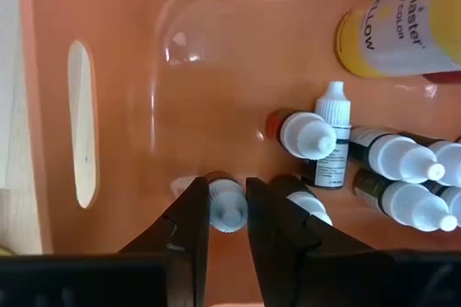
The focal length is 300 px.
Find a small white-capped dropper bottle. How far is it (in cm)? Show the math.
Location: (385, 151)
Edges: (389, 179), (403, 136)
Apparent size = sqrt((403 - 389)^2 + (179 - 136)^2) = 45 px
Real size: about 1.8 cm
Depth = focal length * real size / apparent size = 300 * 1.8 / 45 = 12.0 cm
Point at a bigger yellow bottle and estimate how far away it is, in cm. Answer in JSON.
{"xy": [421, 32], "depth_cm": 8.4}
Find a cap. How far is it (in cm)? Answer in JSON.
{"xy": [333, 104], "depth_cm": 12.4}
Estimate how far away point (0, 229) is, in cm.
15.2
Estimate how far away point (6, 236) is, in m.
0.153
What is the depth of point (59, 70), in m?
0.073
